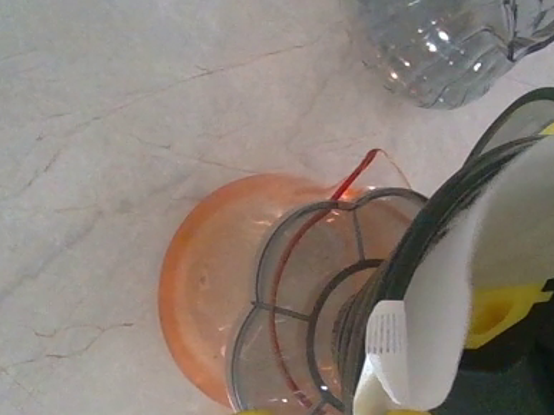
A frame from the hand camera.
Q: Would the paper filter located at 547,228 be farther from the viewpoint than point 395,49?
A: No
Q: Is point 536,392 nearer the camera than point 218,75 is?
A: Yes
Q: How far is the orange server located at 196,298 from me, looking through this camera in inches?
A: 9.6
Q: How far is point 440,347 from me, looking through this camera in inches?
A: 3.5
